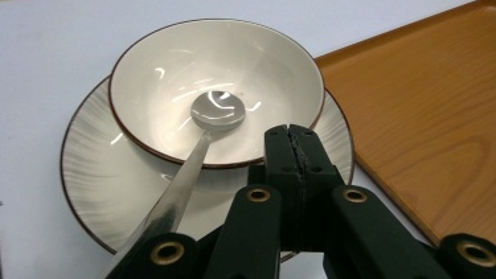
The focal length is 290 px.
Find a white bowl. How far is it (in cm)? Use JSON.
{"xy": [204, 54], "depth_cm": 19.6}
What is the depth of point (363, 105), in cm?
25.8
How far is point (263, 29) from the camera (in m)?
0.190
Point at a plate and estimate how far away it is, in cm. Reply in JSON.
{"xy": [118, 177], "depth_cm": 18.4}
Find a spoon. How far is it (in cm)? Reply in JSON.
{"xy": [217, 110], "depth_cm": 19.0}
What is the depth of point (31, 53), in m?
0.267
